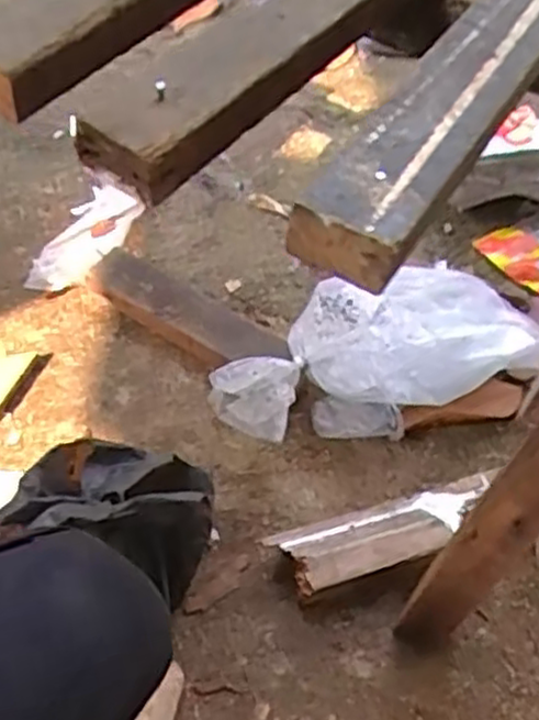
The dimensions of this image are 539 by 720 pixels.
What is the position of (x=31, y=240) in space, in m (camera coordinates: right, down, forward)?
(-0.289, -0.145, 0.978)

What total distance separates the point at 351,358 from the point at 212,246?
322mm

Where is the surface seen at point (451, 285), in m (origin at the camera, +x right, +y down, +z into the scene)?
(0.207, -0.085, 0.911)

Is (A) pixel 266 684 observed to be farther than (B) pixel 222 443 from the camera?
No

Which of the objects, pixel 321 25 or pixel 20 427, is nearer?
pixel 321 25

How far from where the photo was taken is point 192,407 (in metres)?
0.85

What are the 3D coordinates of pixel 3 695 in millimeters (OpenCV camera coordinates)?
(-128, 161, 391)

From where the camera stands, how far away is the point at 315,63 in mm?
518

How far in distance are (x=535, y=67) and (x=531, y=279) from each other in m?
0.58

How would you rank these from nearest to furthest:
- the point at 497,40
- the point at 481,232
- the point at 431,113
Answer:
the point at 431,113, the point at 497,40, the point at 481,232

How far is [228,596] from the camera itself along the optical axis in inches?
28.63

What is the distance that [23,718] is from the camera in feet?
1.29

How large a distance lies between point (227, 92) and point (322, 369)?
396 millimetres

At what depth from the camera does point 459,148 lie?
0.43 m

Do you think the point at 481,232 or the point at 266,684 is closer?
the point at 266,684

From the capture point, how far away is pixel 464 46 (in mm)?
503

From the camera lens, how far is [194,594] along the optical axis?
72.0 centimetres

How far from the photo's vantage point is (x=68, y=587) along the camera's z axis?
1.432ft

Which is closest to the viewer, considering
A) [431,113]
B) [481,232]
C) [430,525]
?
[431,113]

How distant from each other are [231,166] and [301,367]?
446mm

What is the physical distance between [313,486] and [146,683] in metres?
0.39

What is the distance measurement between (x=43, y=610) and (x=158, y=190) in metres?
0.23

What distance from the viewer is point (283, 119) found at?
1200mm
